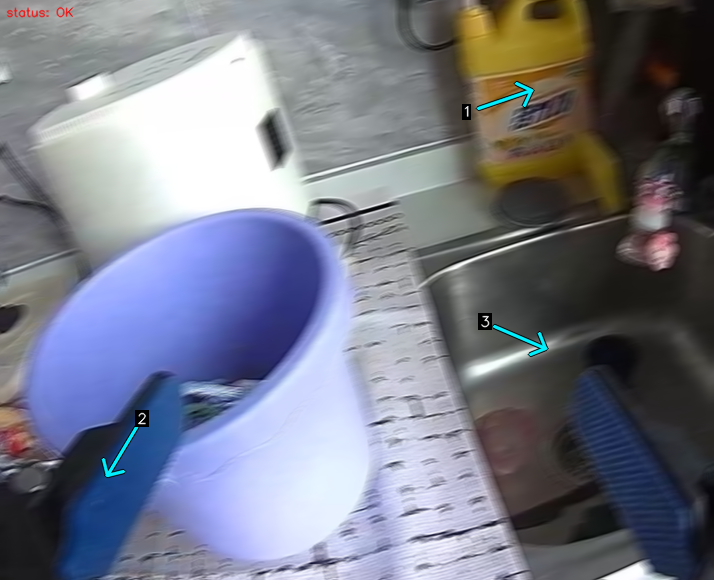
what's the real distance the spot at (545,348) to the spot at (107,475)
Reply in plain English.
roughly 539 mm
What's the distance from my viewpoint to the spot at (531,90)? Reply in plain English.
The depth is 479 mm.
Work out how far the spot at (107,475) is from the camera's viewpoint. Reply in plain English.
I'd say 84 mm.
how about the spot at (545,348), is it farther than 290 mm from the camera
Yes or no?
yes
